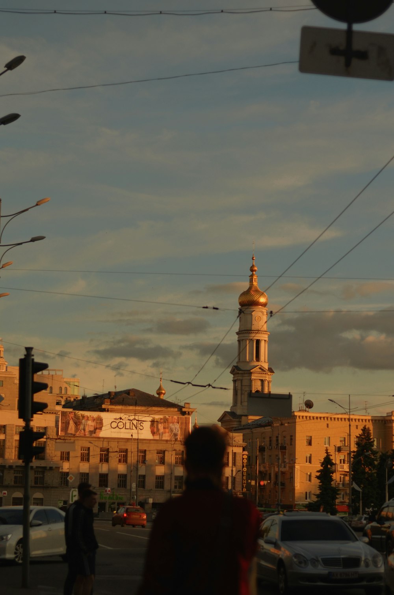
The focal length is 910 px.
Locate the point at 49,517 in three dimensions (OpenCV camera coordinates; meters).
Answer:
(-3.51, 5.20, 21.58)

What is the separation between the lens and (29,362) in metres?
15.1

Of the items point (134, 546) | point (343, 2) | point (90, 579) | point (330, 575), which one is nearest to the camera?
point (343, 2)

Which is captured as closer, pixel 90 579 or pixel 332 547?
pixel 90 579

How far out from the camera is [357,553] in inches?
577

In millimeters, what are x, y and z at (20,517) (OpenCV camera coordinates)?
(-4132, 5167, 21344)

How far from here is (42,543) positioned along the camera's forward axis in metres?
21.3

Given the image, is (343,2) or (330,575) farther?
(330,575)

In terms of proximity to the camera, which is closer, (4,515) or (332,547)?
(332,547)

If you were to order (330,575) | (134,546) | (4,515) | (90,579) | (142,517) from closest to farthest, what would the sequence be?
(90,579)
(330,575)
(4,515)
(134,546)
(142,517)

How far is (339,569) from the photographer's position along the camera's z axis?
14414 millimetres

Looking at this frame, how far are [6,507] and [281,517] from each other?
8.82m

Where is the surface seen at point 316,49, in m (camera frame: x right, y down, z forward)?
(0.88, -1.82, 6.70)

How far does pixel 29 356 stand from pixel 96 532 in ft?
92.7

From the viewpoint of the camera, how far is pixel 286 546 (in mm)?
15062

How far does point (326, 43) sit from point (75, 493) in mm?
51279

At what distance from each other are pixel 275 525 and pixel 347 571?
2163 millimetres

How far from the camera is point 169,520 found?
3.90 meters

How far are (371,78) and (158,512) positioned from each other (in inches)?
158

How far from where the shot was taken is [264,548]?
1602 centimetres

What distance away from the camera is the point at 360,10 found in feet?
19.8

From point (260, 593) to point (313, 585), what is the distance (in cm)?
141

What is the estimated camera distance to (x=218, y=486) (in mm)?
4094
